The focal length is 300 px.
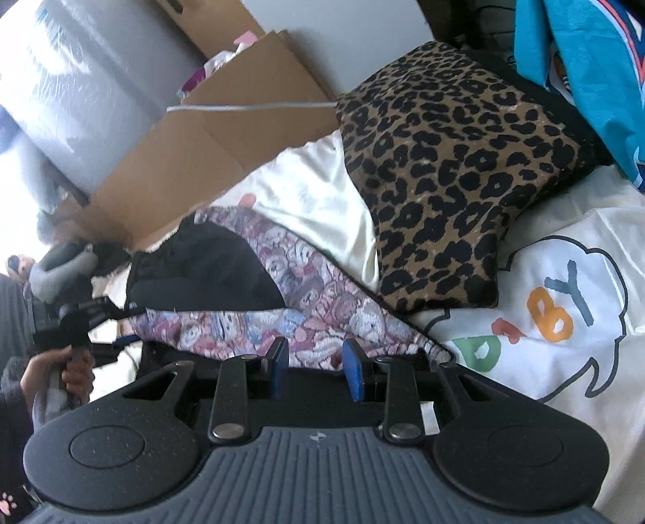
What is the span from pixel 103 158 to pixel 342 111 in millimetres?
716

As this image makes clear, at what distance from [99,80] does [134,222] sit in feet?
1.475

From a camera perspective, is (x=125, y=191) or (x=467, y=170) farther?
(x=125, y=191)

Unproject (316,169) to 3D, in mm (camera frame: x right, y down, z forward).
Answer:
(-4, -151, 423)

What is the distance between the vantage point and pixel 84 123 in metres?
0.543

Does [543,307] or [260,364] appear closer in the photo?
[260,364]

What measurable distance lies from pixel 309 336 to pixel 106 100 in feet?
2.475

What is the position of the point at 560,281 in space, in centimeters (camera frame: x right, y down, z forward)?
(18.6, 0.7, 17.7)

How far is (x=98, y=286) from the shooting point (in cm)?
68.5

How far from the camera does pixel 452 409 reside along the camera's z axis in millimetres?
64

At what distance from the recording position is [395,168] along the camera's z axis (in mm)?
256

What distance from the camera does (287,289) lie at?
1.032 feet

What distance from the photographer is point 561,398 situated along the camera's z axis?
133mm

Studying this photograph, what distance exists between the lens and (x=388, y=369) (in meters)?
0.090

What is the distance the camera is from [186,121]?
507 millimetres

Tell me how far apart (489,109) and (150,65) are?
76.5 centimetres

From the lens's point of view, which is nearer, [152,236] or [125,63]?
[125,63]

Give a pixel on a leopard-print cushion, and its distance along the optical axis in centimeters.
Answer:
(455, 161), 22.4 centimeters
